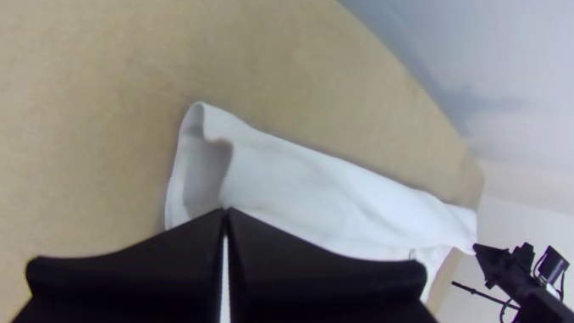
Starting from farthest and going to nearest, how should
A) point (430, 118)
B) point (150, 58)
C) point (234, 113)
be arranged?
point (430, 118)
point (234, 113)
point (150, 58)

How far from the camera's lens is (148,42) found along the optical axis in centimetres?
15.9

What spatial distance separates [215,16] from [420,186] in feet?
1.225

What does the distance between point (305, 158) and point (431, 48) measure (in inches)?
15.19

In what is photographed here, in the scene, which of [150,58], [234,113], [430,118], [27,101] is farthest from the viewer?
[430,118]

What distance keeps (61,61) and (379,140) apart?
311 mm

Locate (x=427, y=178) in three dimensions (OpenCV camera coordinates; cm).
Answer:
(22.6, 3.0, 42.9)

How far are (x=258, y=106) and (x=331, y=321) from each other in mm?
190

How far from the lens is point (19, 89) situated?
113mm

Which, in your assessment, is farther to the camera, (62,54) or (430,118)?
(430,118)

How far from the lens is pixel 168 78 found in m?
0.172

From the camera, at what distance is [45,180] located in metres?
0.133

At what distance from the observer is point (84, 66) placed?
137mm

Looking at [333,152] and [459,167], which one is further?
[459,167]

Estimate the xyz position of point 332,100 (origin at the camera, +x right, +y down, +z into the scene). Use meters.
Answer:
(0.043, -0.055, 0.266)

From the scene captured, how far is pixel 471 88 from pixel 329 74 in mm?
472

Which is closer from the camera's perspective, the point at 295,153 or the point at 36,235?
the point at 36,235

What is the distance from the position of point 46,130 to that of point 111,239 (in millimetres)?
84

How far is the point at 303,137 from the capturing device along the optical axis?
0.250 meters

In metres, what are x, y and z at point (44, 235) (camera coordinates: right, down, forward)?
(-0.151, 0.052, 0.136)

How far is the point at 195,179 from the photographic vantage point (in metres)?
0.192

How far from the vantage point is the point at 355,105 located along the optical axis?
287 millimetres

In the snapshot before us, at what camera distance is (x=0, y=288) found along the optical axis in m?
0.115
